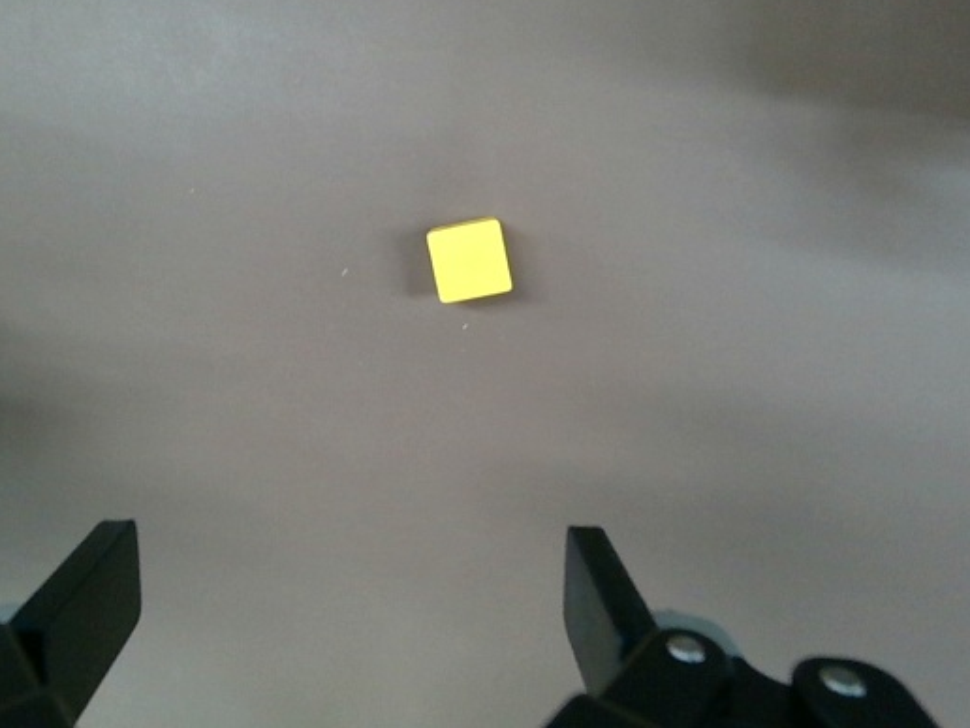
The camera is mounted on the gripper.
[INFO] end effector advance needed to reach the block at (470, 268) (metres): 0.33
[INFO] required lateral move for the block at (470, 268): right
